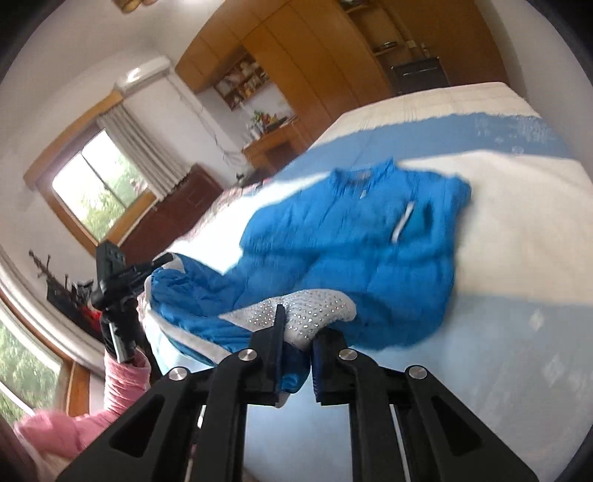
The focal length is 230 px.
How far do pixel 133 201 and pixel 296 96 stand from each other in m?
2.13

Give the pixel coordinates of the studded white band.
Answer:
(311, 308)

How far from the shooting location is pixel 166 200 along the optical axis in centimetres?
225.3

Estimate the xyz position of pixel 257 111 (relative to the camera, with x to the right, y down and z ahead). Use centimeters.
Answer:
(-60.1, -213.1, 291.5)

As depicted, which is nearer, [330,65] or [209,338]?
[209,338]

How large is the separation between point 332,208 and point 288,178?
39.6cm

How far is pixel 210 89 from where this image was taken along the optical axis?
2.55 m

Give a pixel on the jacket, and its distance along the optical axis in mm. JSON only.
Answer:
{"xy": [352, 245], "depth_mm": 351}

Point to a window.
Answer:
[96, 178]

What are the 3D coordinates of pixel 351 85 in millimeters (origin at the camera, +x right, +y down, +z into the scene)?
(493, -1546, 1652)

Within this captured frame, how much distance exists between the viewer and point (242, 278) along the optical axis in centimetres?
46.5

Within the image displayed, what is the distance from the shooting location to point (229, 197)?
2.37 meters

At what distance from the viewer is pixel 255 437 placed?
23.4 centimetres

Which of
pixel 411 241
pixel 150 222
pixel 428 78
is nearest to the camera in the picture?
pixel 411 241

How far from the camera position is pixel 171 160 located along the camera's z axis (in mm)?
2215

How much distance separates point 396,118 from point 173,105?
2.86 m

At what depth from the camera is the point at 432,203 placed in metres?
0.30

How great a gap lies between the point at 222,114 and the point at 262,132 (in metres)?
0.69

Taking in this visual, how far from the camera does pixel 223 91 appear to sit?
2.61 metres

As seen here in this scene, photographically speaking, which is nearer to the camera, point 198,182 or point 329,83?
point 329,83
